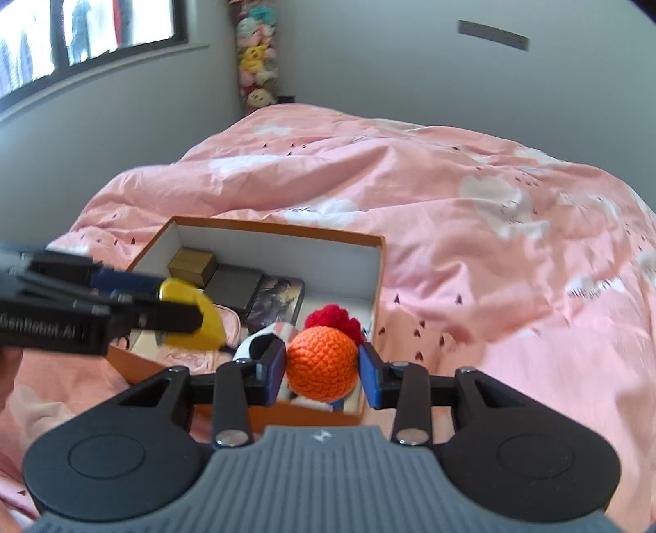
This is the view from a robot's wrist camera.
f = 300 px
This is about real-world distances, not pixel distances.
The point at (99, 201) and the point at (95, 338) sit about 61.1 centimeters from each other.
The point at (322, 83) and the point at (297, 114) sit about 112.6 centimeters from each other.
The point at (443, 212) and the point at (204, 38) sit about 190.3 centimeters from each other.
Depth-wise, of the point at (95, 338) and the point at (99, 201), the nearer is the point at (95, 338).
The distance between the lens and the point at (322, 83) is 179.2 centimeters.
From the camera's viewpoint, the closer of the point at (108, 304) and the point at (204, 38) is the point at (108, 304).
